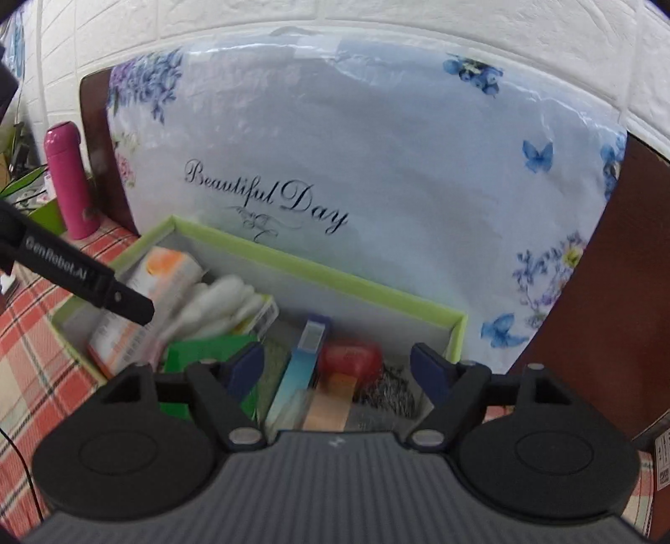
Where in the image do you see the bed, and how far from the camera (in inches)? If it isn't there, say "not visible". not visible
